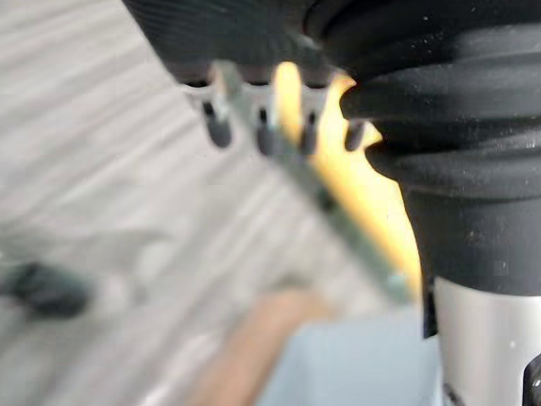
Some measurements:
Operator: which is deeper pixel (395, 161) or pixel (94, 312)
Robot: pixel (94, 312)
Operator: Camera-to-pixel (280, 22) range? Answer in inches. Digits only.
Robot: 3.2
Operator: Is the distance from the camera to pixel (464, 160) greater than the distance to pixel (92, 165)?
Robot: no
